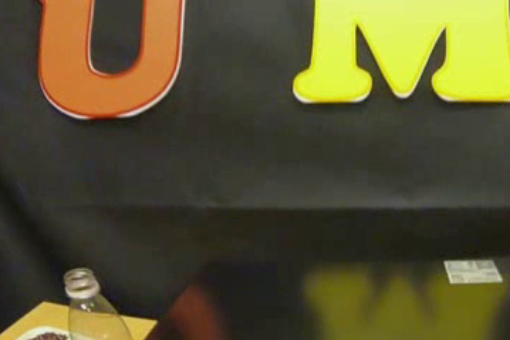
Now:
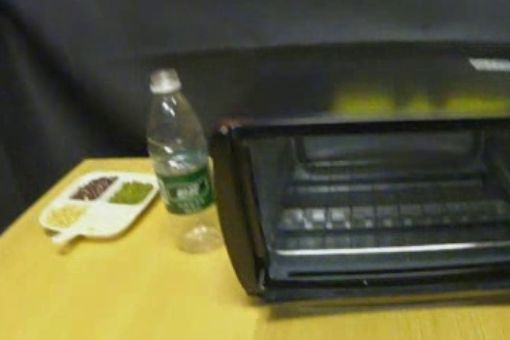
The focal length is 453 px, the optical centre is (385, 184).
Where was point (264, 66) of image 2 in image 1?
[225, 226]
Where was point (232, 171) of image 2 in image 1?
out of view
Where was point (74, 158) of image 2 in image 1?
[33, 298]
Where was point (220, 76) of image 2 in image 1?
[180, 237]
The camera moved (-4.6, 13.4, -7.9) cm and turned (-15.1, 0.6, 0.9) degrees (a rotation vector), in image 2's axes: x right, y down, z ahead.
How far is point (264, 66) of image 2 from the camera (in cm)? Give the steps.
In image 1: (225, 226)
Lens distortion: too large to triangulate
Depth by eye ≈ 73.7 cm
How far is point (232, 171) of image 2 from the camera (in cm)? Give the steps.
In image 1: out of view, so can't triangulate
Depth by eye ≈ 34.5 cm
